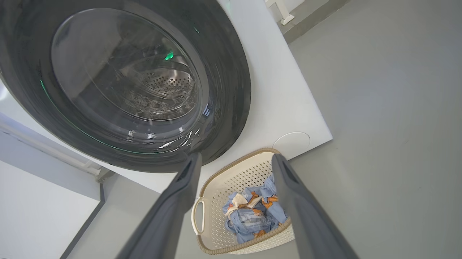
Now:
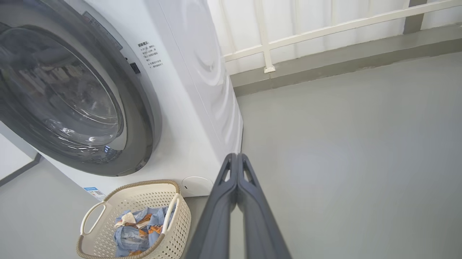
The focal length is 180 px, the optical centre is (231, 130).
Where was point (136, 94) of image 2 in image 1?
[221, 39]
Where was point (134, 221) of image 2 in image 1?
[246, 201]
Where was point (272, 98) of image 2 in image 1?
[306, 44]
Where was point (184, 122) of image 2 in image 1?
[270, 65]
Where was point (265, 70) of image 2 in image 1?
[283, 22]
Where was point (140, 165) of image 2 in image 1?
[233, 137]
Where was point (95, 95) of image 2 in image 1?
[156, 84]
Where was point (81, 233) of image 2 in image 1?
[197, 233]
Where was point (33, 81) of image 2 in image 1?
[89, 94]
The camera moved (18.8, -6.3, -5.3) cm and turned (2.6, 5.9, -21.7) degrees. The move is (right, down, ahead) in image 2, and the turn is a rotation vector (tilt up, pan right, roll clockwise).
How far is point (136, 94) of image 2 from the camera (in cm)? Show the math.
In image 1: (221, 39)
Lens distortion: small
Corrected for the turn = (221, 39) rotated by (-2.6, -5.9, 21.7) degrees = (235, 48)
Disparity in x = 235 - 136 = 99 px
Pixels from centre = 235 - 231 = 4 px
Depth = (focal length * move right - pixels from centre * move ahead) / disparity = (180 * 18.8 - 4 * (-5.3)) / 99 = (3384 - (-21.2)) / 99 = 3405.2 / 99 = 34.4 cm
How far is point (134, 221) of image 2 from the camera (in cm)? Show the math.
In image 1: (246, 201)
Lens distortion: small
Corrected for the turn = (246, 201) rotated by (-2.6, -5.9, 21.7) degrees = (198, 208)
Disparity in x = 198 - 134 = 64 px
Pixels from centre = 198 - 231 = -33 px
Depth = (focal length * move right - pixels from centre * move ahead) / disparity = (180 * 18.8 - (-33) * (-5.3)) / 64 = (3384 - 174.9) / 64 = 3209.1 / 64 = 50.1 cm
